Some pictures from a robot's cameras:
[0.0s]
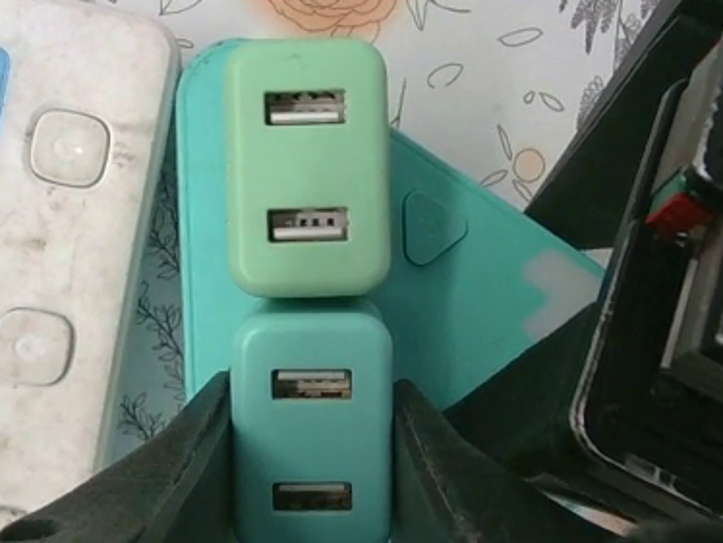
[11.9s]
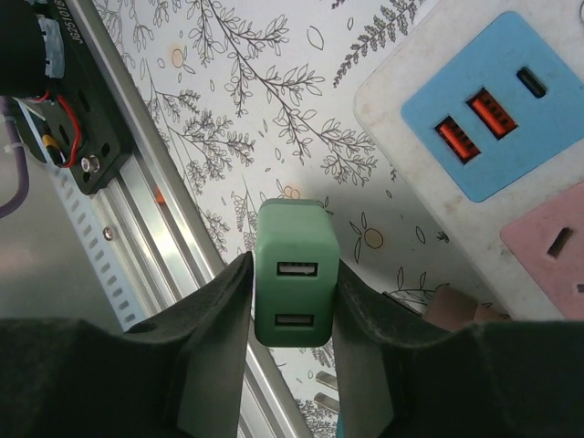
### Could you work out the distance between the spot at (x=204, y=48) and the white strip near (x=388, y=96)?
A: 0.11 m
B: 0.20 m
A

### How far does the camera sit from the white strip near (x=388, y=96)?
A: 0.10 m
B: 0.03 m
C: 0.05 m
A

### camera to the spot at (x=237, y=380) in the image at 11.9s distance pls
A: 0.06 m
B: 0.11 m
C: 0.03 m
B

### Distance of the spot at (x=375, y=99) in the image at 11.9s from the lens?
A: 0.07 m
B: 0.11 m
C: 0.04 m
B

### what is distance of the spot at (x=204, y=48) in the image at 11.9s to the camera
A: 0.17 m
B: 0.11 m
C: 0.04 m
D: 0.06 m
A

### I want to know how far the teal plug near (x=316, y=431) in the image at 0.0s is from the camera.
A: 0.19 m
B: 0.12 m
B

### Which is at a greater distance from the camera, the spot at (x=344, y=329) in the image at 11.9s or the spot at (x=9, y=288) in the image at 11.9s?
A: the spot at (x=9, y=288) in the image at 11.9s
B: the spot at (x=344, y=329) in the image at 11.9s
A

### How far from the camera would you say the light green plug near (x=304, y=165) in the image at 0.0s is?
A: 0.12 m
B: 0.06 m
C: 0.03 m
A

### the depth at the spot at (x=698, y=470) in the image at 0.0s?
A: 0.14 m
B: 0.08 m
B

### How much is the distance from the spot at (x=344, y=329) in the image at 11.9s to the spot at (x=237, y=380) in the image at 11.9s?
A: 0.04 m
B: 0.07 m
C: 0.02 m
A

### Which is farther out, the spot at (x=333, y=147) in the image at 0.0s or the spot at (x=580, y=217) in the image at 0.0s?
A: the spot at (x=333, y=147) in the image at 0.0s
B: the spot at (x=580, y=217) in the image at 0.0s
B

